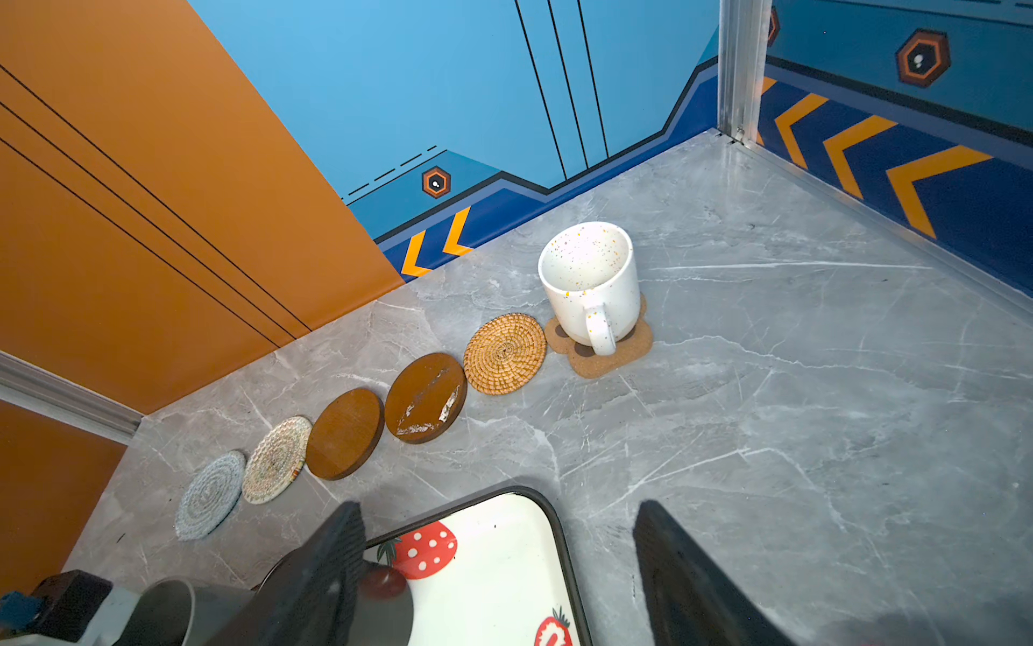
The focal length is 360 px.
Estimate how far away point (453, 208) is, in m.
0.58
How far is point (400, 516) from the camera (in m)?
0.37
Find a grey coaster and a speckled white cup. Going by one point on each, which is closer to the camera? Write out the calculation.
Grey coaster: at (213, 492), depth ≈ 48.9 cm
Speckled white cup: at (586, 261), depth ≈ 40.1 cm
Comparison: 40.1 < 48.9
Closer to the camera: speckled white cup
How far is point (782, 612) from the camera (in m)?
0.23
